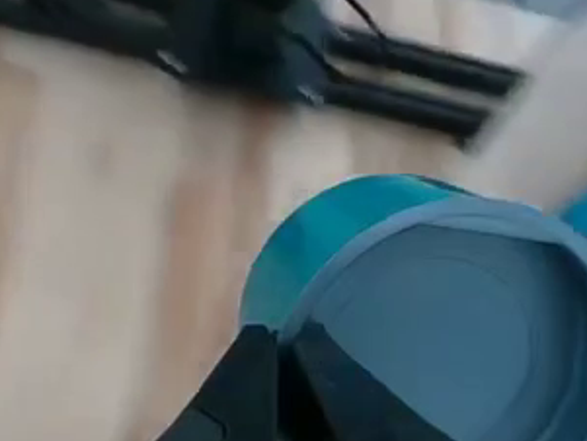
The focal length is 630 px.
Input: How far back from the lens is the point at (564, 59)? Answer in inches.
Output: about 13.5 inches
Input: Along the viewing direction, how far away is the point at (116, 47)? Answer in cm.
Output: about 44.3 centimeters
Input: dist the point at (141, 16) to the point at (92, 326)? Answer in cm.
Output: about 22.7 centimeters
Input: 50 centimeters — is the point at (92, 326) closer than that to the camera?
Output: yes
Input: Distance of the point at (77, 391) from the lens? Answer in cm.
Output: about 33.1 centimeters
